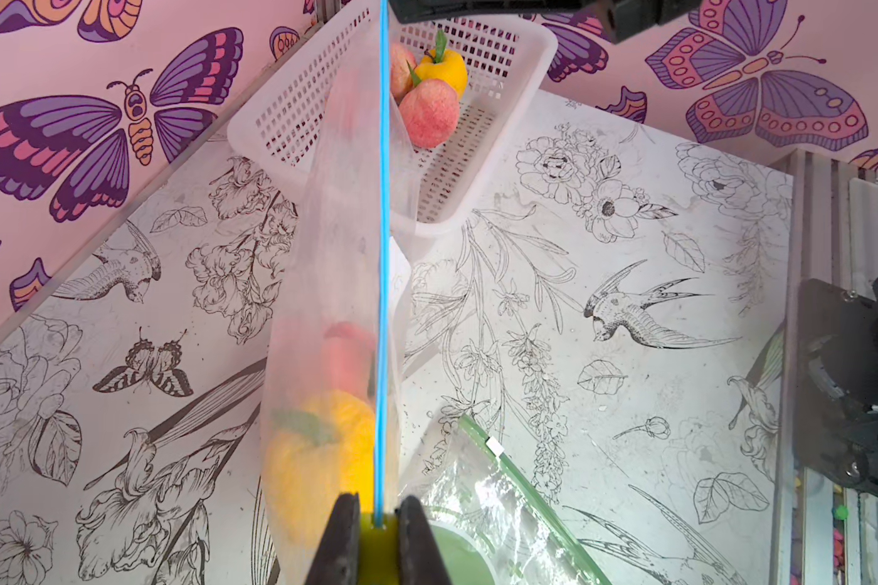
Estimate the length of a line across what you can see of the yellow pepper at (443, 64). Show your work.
Actual span ≈ 6.4 cm
Opposite edges: (426, 53), (467, 80)
Span in pixels = √((467 − 426)² + (80 − 53)²) = 49 px
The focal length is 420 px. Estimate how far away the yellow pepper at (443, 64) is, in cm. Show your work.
Distance from the camera = focal length × actual span / span in pixels = 420 × 6.4 / 49 = 54.9 cm
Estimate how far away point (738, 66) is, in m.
0.532
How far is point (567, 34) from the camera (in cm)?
60.3
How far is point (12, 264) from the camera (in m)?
0.447
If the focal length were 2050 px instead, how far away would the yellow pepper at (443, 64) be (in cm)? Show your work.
Distance from the camera = focal length × actual span / span in pixels = 2050 × 6.4 / 49 = 267.8 cm
